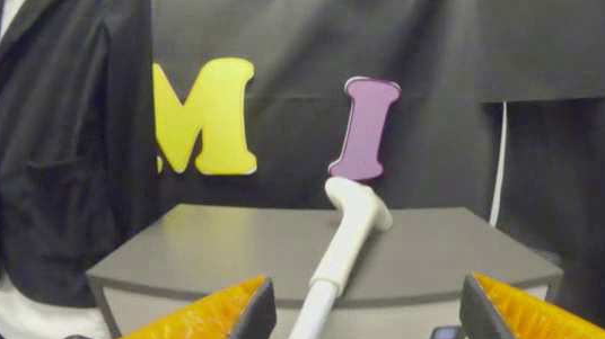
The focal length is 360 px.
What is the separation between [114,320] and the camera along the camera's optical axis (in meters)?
0.35

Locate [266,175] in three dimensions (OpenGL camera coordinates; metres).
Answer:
(-0.095, -0.018, -0.959)

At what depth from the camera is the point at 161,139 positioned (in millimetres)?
936

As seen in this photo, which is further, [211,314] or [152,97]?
[152,97]

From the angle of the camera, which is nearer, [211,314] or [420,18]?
[211,314]

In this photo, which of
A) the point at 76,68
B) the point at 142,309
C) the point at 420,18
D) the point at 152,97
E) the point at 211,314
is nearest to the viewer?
the point at 211,314

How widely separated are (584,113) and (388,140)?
51.0cm

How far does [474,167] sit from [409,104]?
274 mm

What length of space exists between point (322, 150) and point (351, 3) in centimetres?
45.9

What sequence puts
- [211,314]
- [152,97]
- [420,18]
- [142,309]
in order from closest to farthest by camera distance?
1. [211,314]
2. [142,309]
3. [152,97]
4. [420,18]

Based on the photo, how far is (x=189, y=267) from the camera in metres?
0.39

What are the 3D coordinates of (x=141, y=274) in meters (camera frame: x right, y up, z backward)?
(-0.186, -0.136, -0.364)

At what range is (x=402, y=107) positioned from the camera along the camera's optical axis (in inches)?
36.56

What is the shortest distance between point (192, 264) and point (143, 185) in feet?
0.65

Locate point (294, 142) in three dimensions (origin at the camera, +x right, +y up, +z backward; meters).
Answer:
(-0.023, 0.080, -0.943)

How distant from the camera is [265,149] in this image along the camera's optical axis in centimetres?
94.4

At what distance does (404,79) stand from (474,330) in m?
0.89

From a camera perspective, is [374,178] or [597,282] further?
[374,178]

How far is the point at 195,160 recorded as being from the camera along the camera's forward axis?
3.102ft

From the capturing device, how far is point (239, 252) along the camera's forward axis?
44.8 cm

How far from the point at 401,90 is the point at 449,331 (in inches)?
29.31

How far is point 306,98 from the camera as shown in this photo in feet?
3.01

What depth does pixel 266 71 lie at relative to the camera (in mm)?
900
